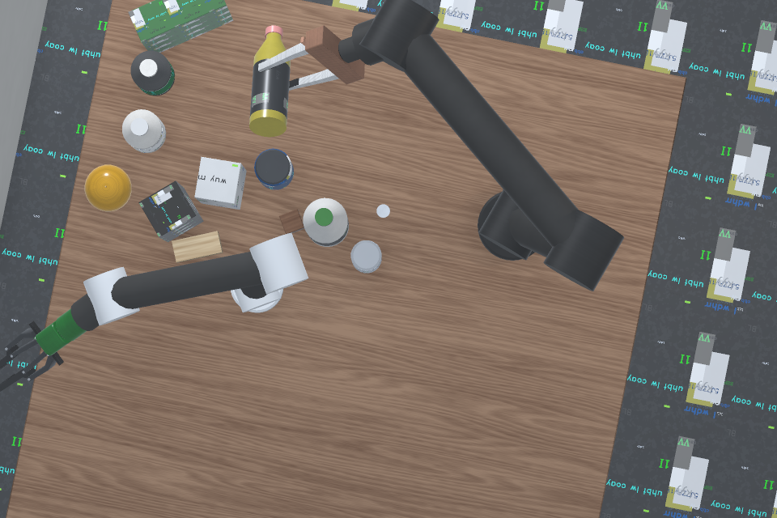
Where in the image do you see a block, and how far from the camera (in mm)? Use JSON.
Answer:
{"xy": [197, 247], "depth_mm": 4955}

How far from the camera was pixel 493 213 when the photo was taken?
15.698 ft

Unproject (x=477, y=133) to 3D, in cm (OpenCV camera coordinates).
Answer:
(14.5, -20.6, 460.6)

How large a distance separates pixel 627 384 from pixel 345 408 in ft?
3.12

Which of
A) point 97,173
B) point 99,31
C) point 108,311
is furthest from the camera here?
point 99,31

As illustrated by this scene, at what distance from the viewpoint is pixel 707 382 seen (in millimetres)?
5745

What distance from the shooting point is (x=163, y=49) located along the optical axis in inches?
196.00

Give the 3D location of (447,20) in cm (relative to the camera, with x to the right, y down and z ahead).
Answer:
(12.2, -48.8, 577.1)

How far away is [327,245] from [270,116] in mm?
316

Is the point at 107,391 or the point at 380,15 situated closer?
the point at 380,15

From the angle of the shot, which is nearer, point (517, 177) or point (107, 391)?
point (517, 177)

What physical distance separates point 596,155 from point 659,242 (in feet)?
2.61

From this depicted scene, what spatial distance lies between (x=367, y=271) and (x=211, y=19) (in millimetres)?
513

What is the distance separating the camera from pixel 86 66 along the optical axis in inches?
227.04

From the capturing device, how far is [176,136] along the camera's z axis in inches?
196.66

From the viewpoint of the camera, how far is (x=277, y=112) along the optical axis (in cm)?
472.8

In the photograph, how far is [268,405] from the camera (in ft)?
16.33

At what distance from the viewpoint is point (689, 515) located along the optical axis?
225.81 inches
